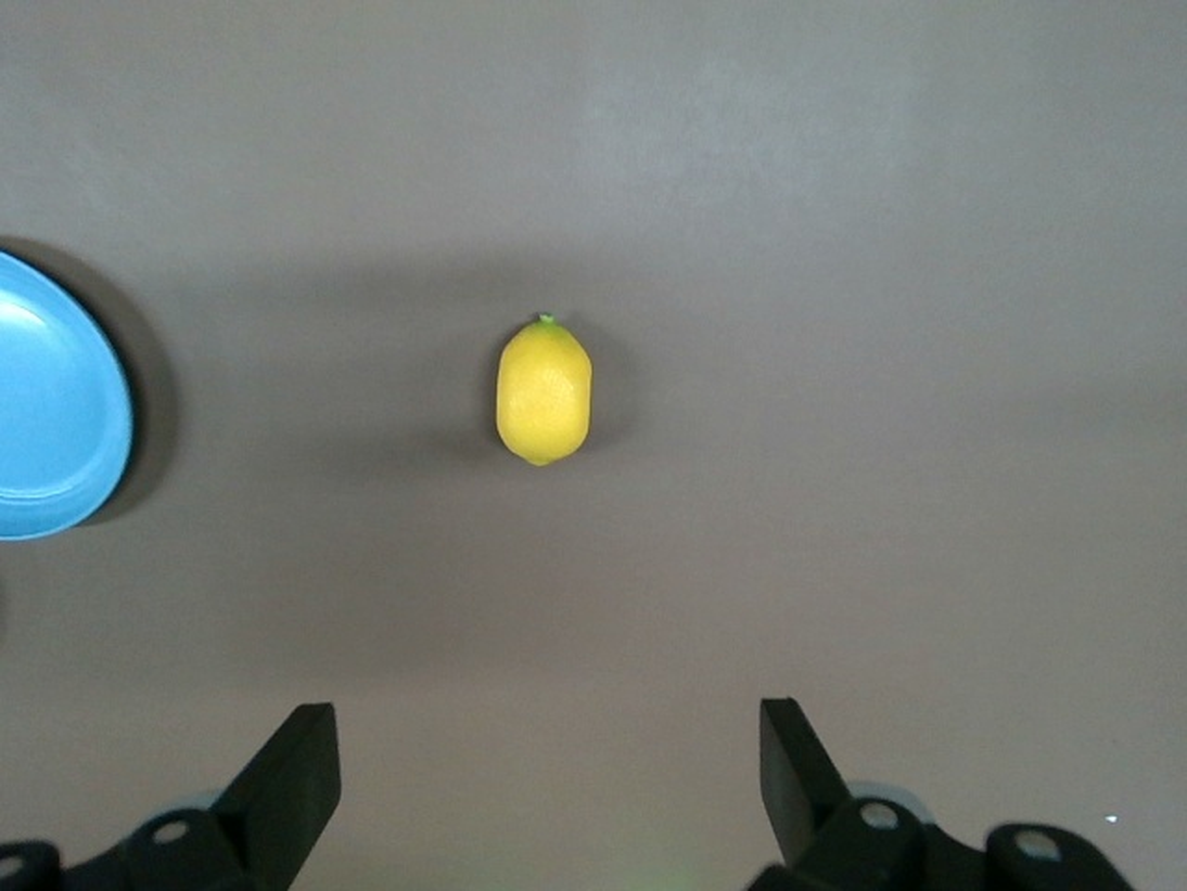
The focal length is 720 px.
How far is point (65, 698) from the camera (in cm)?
55.2
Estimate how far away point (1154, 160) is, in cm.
43.6
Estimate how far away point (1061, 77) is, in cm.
42.0
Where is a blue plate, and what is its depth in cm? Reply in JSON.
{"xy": [63, 385], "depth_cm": 46.4}
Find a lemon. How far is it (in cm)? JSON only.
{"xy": [546, 370], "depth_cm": 41.9}
